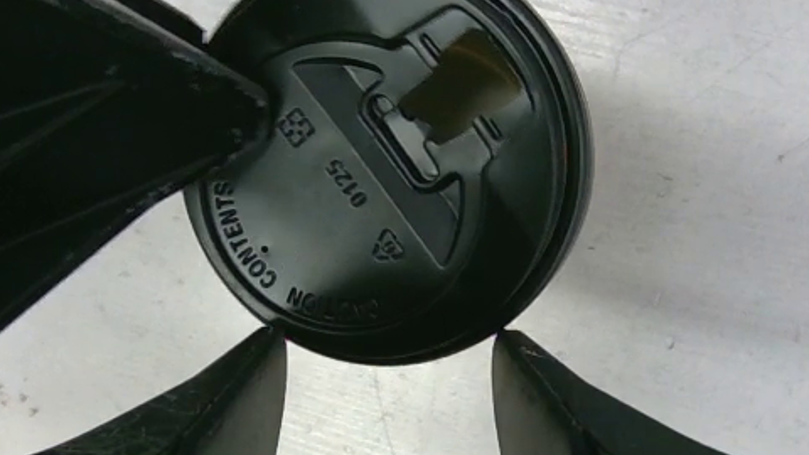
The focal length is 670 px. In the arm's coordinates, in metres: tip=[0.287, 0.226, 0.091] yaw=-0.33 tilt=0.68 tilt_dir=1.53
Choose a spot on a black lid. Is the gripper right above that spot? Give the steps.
Black lid: at (408, 208)
Spot straight below the gripper: (386, 344)
Error right in the picture ≈ 0.006 m
Error up in the picture ≈ 0.032 m
Picture right, in the arm's axes = (cos(yaw), sin(yaw)) = (cos(-0.33), sin(-0.33)) = (0.946, -0.324)
Picture up, in the arm's axes = (-sin(yaw), cos(yaw)) = (0.324, 0.946)
Move = error right × picture right + error up × picture up = 0.006 × (0.946, -0.324) + 0.032 × (0.324, 0.946) = (0.016, 0.028) m
New position = tip + move = (0.287, 0.226) + (0.016, 0.028) = (0.303, 0.254) m
Length of the move = √(0.016² + 0.028²) = 0.032 m
Lined up (within 0.02 m)? 0.032 ≥ 0.02, so no
